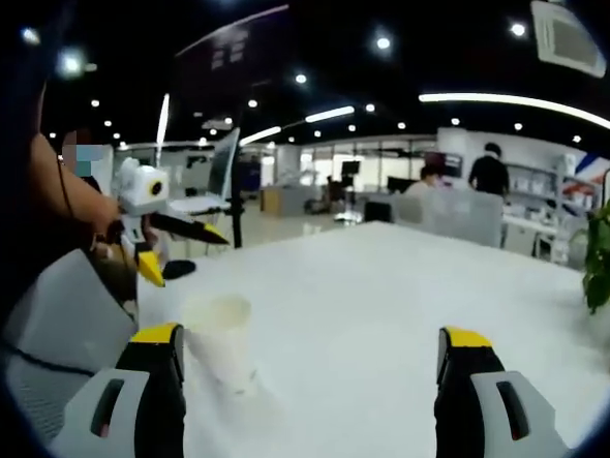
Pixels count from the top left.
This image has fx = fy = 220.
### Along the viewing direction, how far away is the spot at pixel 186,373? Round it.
21 centimetres

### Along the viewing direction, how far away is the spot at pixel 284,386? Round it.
21 centimetres

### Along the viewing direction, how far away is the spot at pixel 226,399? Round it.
18 centimetres

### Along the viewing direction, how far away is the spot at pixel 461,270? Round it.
54 centimetres

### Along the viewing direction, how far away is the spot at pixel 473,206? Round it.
87 centimetres

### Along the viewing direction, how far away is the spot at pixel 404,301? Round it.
40 centimetres

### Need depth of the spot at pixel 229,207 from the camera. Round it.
66 centimetres

